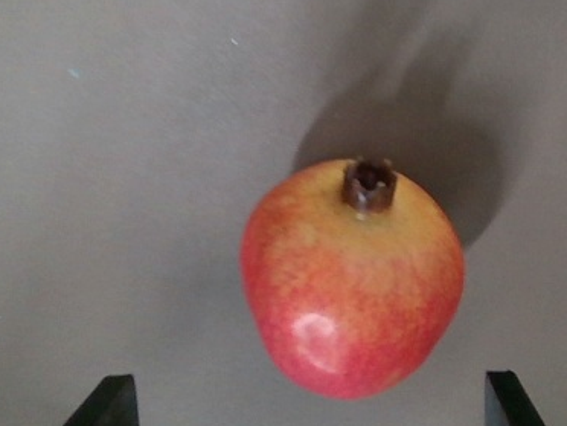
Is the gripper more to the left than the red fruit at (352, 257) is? Yes.
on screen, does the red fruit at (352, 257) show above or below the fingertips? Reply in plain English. The red fruit at (352, 257) appears above the fingertips in the camera image.
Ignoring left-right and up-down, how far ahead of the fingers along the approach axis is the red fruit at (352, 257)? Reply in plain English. In the pointing direction, the distance still to close between the jaws and the red fruit at (352, 257) is 1.3 cm.
